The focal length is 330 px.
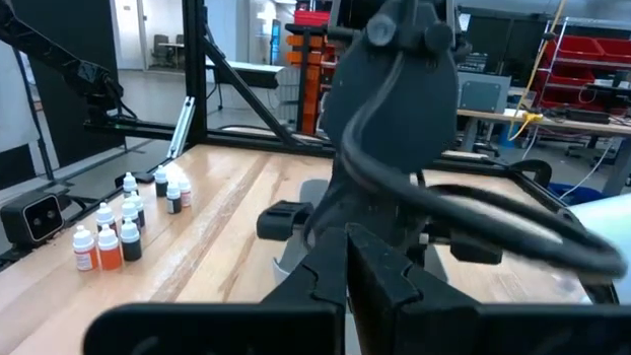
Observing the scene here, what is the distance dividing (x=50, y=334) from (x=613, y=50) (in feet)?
15.653

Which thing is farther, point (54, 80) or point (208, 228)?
point (54, 80)

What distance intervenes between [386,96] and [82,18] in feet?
9.984

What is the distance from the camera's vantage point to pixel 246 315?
0.036 meters

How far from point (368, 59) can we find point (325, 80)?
2.371m

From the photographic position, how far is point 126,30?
13.609 ft

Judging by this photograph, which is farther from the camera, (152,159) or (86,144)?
(152,159)

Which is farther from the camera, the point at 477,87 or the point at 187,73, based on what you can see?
the point at 477,87

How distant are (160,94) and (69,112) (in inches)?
61.13

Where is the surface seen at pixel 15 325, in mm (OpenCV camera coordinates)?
(-251, 123, 273)

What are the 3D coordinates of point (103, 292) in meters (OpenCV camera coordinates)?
(-0.204, 0.111, 0.314)

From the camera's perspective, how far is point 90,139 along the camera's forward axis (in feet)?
8.527

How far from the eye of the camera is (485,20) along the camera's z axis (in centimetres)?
372.3

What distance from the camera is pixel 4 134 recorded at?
193.2 centimetres

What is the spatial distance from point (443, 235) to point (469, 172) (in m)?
0.568

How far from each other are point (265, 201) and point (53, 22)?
8.373 feet

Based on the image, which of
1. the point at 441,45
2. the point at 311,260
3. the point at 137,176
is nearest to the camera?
the point at 311,260

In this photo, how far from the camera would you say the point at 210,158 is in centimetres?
69.0

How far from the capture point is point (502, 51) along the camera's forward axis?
12.257ft

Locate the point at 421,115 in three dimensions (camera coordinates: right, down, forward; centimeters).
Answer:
(4.8, -2.8, 15.1)

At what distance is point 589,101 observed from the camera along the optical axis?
355.4 cm

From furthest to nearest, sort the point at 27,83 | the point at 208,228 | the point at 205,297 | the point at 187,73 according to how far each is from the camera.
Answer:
the point at 27,83, the point at 187,73, the point at 208,228, the point at 205,297

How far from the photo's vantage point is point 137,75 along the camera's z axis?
438.5cm
